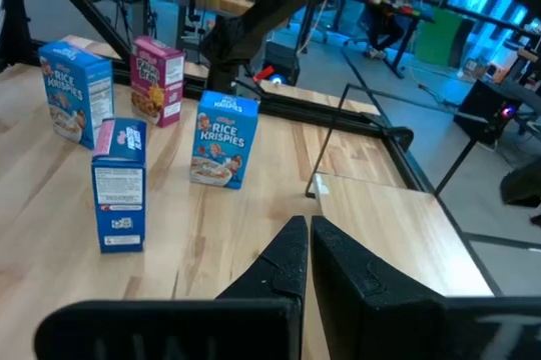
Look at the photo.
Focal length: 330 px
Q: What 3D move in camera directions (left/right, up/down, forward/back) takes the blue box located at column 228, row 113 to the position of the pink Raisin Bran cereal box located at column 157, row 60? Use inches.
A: 4.7 inches left, 3.8 inches up and 3.3 inches forward
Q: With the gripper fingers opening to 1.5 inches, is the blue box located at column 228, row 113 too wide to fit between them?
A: Yes
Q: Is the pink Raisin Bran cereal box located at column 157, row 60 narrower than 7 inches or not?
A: Yes
